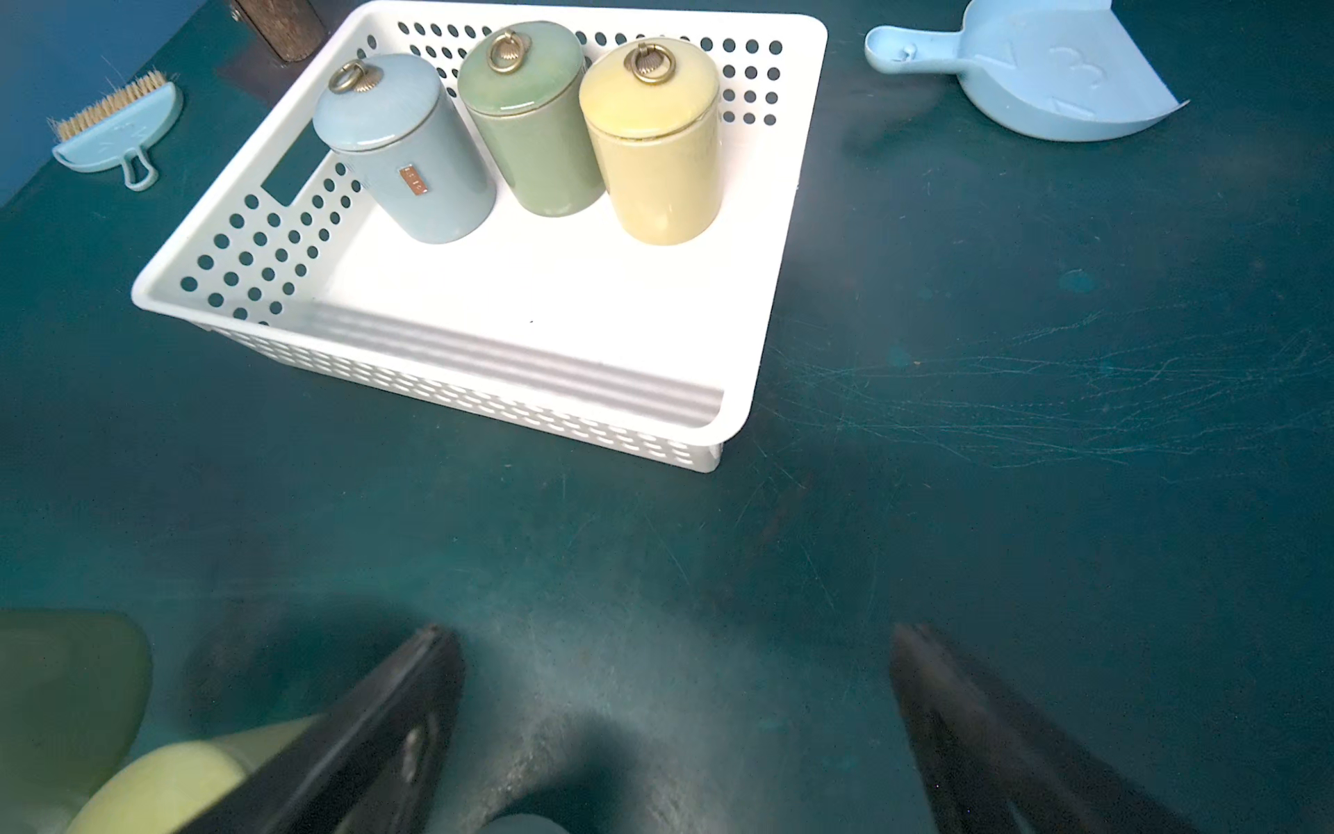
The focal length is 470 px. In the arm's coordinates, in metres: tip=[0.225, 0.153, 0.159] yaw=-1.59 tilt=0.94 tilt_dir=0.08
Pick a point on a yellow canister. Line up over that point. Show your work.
Yellow canister: pixel (650, 85)
Going straight down, the gripper lands at: (705, 660)
Error right in the image ≈ -0.019 m
Error up in the image ≈ 0.264 m
Image right, in the arm's axes = (cos(yaw), sin(yaw)) = (cos(-1.59), sin(-1.59)) = (-0.019, -1.000)
Image up, in the arm's axes = (-sin(yaw), cos(yaw)) = (1.000, -0.019)
Move = error right × image right + error up × image up = -0.019 × (-0.019, -1.000) + 0.264 × (1.000, -0.019) = (0.264, 0.014) m
New position = tip + move = (0.225, 0.153) + (0.264, 0.014) = (0.489, 0.167) m
Distance to move = √(0.264² + 0.014²) = 0.264 m
Lined up before moving (within 0.02 m)? 0.264 ≥ 0.02, so no
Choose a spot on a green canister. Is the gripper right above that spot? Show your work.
Green canister: pixel (521, 74)
Going straight down, the gripper lands at: (705, 660)
Error right in the image ≈ -0.098 m
Error up in the image ≈ 0.289 m
Image right, in the arm's axes = (cos(yaw), sin(yaw)) = (cos(-1.59), sin(-1.59)) = (-0.019, -1.000)
Image up, in the arm's axes = (-sin(yaw), cos(yaw)) = (1.000, -0.019)
Move = error right × image right + error up × image up = -0.098 × (-0.019, -1.000) + 0.289 × (1.000, -0.019) = (0.291, 0.093) m
New position = tip + move = (0.225, 0.153) + (0.291, 0.093) = (0.516, 0.246) m
Distance to move = √(0.291² + 0.093²) = 0.305 m
Lined up (within 0.02 m)? 0.305 ≥ 0.02, so no
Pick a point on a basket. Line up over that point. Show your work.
Basket: pixel (599, 342)
Going straight down, the gripper lands at: (705, 660)
Error right in the image ≈ -0.064 m
Error up in the image ≈ 0.173 m
Image right, in the arm's axes = (cos(yaw), sin(yaw)) = (cos(-1.59), sin(-1.59)) = (-0.019, -1.000)
Image up, in the arm's axes = (-sin(yaw), cos(yaw)) = (1.000, -0.019)
Move = error right × image right + error up × image up = -0.064 × (-0.019, -1.000) + 0.173 × (1.000, -0.019) = (0.174, 0.061) m
New position = tip + move = (0.225, 0.153) + (0.174, 0.061) = (0.399, 0.214) m
Distance to move = √(0.174² + 0.061²) = 0.184 m
Lined up before moving (within 0.02 m)? 0.184 ≥ 0.02, so no
